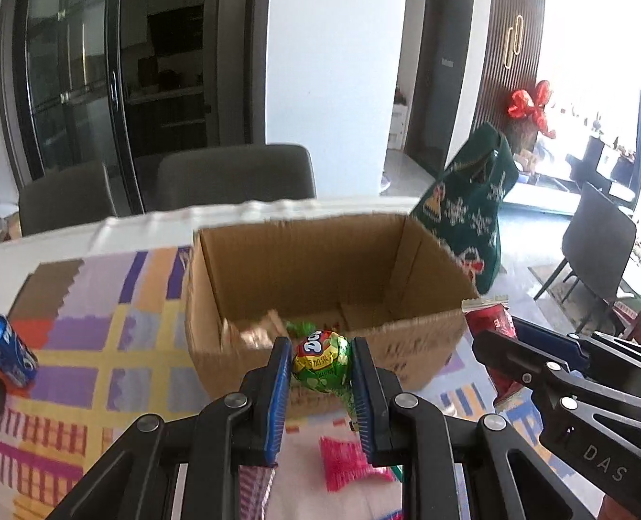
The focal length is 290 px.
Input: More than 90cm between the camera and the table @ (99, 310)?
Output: No
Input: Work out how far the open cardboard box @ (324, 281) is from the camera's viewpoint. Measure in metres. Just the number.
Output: 0.352
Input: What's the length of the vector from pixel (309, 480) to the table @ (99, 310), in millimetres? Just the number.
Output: 385
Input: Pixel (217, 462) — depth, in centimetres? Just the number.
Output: 5.2
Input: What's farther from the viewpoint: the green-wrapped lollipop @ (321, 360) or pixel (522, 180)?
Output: pixel (522, 180)
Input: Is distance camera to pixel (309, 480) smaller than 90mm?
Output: No
